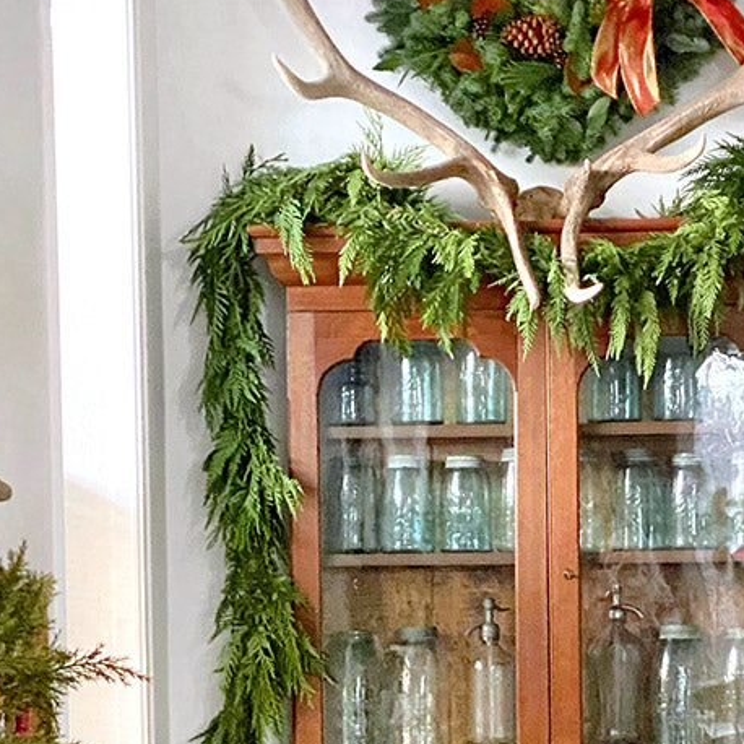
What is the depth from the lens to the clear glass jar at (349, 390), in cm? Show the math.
Edge pixels: (364, 345), (364, 425)
True span parallel to the image plane ≈ 14.6 cm
Span in pixels = 425 - 345 = 80 px
Focal length ≈ 1980 px
Depth = focal length · true span / span in pixels = 1980 · 14.6 / 80 = 361.4 cm
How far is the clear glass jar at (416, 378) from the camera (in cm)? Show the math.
Edge pixels: (413, 342), (413, 424)
True span parallel to the image plane ≈ 15.0 cm
Span in pixels = 424 - 342 = 82 px
Depth = focal length · true span / span in pixels = 1980 · 15.0 / 82 = 362.2 cm
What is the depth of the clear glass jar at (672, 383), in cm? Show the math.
Edge pixels: (673, 336), (671, 420)
True span parallel to the image plane ≈ 15.0 cm
Span in pixels = √((673 - 671)² + (420 - 336)²) = 84 px
Depth = focal length · true span / span in pixels = 1980 · 15.0 / 84 = 353.6 cm
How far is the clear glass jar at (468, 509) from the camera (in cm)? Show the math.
Edge pixels: (462, 455), (464, 552)
True span parallel to the image plane ≈ 17.7 cm
Span in pixels = √((464 - 462)² + (552 - 455)²) = 97 px
Depth = focal length · true span / span in pixels = 1980 · 17.7 / 97 = 361.3 cm
